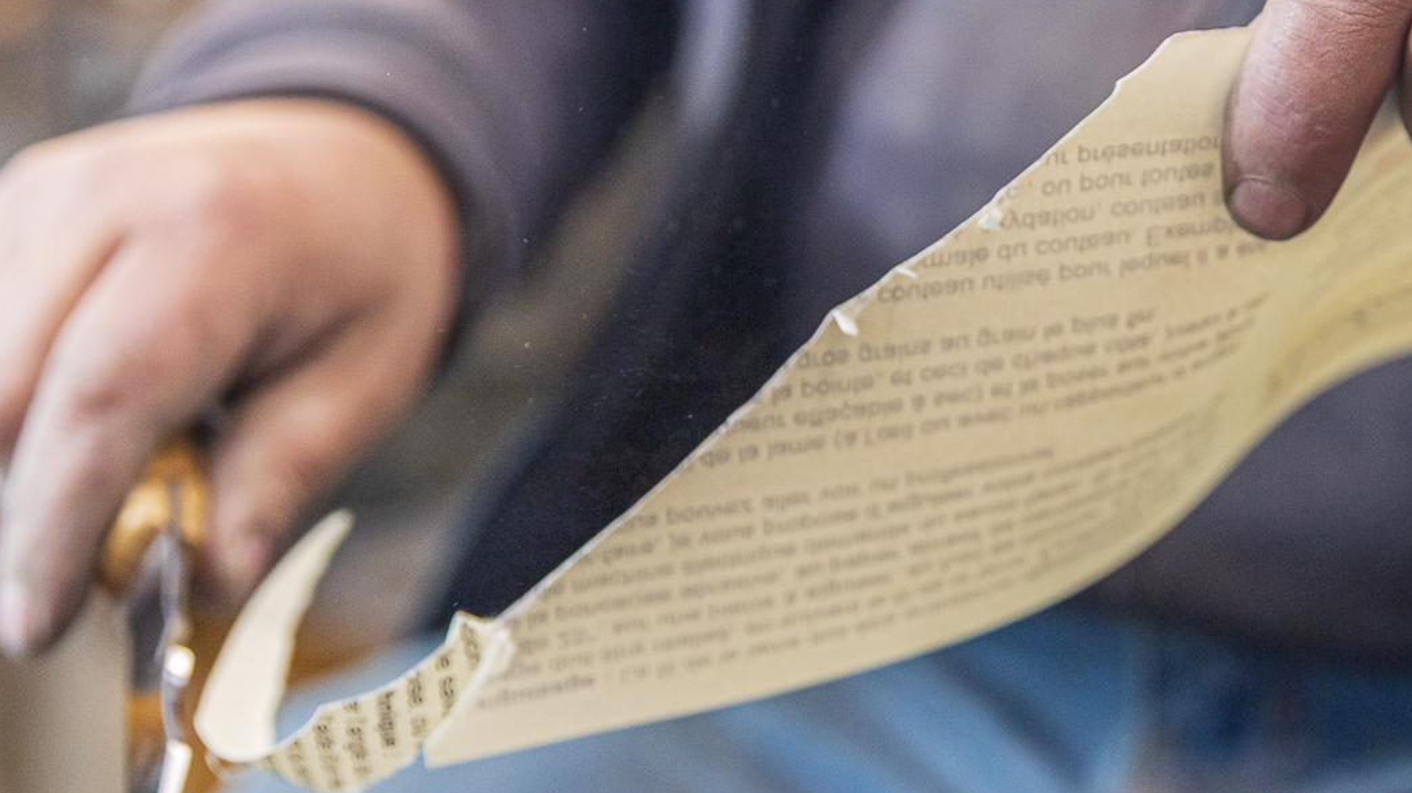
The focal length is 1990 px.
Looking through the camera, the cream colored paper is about 10.9 in away.
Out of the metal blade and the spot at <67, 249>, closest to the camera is the metal blade.
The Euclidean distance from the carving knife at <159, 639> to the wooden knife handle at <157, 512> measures 1.2 in.
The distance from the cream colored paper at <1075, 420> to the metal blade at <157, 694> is 5.3 in.
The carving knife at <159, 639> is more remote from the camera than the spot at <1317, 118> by 1.6 in.
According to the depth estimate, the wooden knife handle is 12.4 in from the camera.
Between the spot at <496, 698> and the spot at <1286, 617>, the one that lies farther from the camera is the spot at <1286, 617>.
